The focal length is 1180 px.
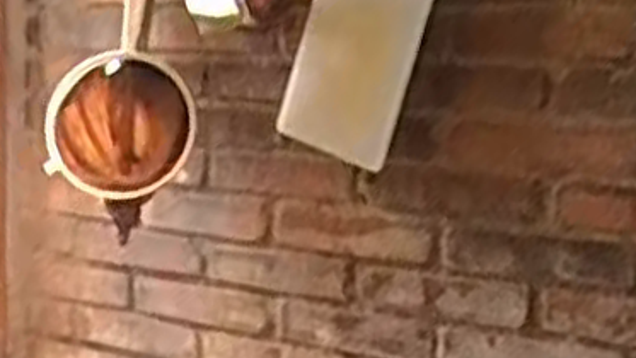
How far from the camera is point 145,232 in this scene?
1.642m

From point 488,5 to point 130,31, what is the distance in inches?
18.98

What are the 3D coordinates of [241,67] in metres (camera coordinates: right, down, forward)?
(-0.099, -0.143, 1.516)

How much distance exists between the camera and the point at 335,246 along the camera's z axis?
1468mm

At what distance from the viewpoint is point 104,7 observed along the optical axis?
1656 millimetres

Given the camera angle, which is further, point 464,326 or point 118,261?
point 118,261

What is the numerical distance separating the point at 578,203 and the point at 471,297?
0.162m

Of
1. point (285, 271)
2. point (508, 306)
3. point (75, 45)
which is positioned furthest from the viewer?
point (75, 45)

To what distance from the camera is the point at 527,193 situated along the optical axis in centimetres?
135.6

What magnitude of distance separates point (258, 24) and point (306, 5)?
7.4 cm

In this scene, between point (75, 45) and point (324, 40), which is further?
point (75, 45)

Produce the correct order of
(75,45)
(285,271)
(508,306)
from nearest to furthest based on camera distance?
(508,306), (285,271), (75,45)

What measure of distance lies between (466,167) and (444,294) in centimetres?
15.4

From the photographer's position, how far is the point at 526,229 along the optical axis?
1.358 m

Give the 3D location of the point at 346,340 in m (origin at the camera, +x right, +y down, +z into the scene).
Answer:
(0.036, 0.200, 1.463)

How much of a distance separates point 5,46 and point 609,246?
939 mm

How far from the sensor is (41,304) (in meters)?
1.784

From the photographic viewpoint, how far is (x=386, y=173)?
1.399m

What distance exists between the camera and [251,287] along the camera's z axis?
1.547 meters

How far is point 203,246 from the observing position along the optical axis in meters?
1.582

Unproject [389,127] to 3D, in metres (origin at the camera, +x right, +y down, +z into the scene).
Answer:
(0.082, -0.060, 1.361)

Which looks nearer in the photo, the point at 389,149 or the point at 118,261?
the point at 389,149

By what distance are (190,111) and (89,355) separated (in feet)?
1.397
